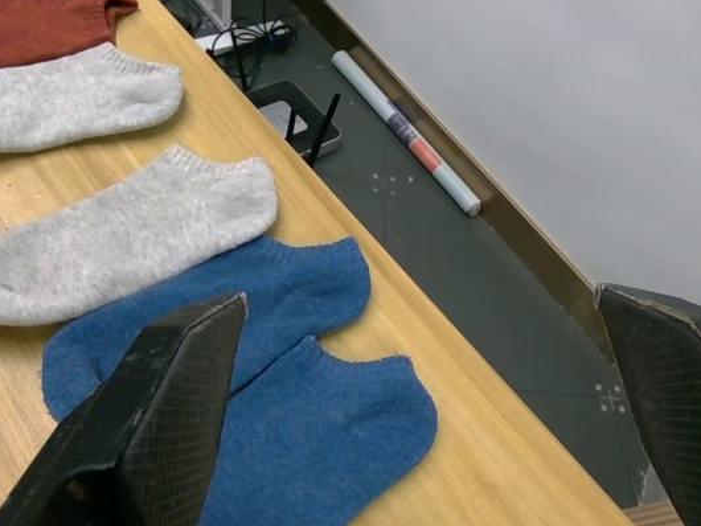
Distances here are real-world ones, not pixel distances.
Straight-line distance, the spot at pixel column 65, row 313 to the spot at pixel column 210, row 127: 16.8 centimeters.
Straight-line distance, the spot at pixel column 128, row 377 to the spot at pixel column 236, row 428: 19.7 centimeters.
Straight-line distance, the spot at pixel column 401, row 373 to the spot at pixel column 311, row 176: 15.5 centimeters.
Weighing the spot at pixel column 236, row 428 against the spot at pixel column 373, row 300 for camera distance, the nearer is the spot at pixel column 236, row 428.
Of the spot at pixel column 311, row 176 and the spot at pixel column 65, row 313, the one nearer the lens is the spot at pixel column 65, row 313.
